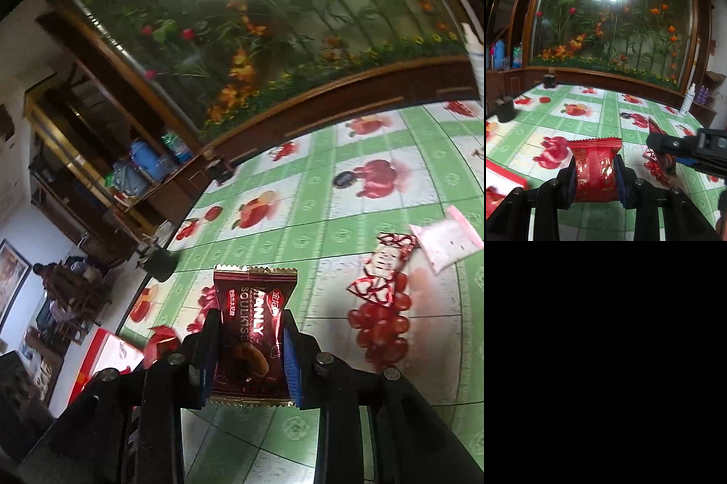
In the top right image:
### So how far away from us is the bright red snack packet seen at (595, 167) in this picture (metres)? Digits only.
0.095

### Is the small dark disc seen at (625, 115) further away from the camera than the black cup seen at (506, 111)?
Yes.

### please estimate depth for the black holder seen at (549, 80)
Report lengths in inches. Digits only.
19.6

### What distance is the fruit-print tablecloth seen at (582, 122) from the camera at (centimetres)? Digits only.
32.2

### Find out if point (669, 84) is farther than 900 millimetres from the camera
Yes.

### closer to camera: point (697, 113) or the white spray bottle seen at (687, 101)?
white spray bottle seen at (687, 101)

